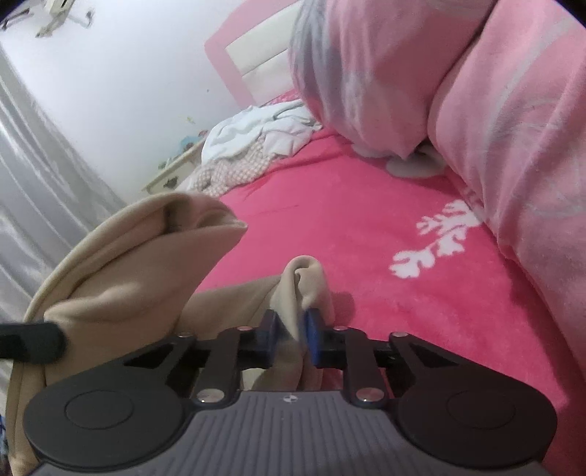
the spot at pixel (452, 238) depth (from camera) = 17.3 cm
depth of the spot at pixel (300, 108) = 54.2 cm
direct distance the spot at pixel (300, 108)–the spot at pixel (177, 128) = 122.8 cm
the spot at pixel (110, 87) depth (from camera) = 112.9 cm
